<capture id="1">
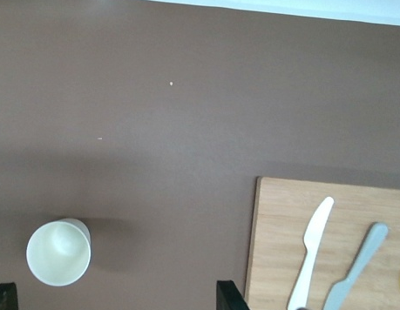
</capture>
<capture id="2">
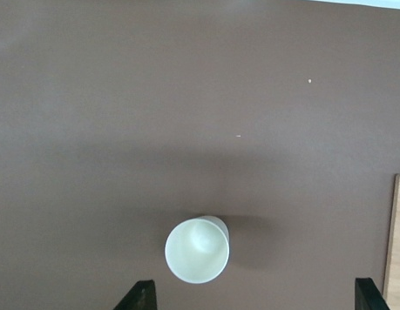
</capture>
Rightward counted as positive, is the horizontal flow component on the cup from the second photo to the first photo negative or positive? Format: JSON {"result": "negative"}
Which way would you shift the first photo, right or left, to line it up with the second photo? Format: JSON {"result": "right"}
